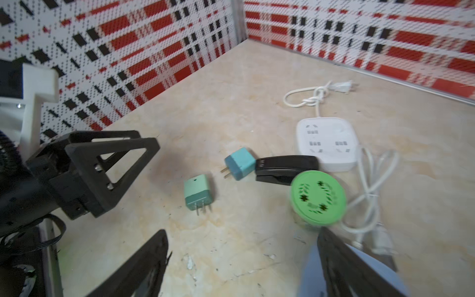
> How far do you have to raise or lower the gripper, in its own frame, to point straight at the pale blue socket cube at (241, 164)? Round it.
7 cm down
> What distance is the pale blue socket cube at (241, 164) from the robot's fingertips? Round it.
about 20 cm
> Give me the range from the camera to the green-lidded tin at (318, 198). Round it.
about 22 cm
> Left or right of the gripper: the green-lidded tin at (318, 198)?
right
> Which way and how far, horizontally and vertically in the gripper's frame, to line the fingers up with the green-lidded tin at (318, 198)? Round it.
10 cm right, 7 cm down
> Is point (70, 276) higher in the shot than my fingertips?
no
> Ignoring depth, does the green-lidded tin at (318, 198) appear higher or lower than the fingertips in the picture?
higher
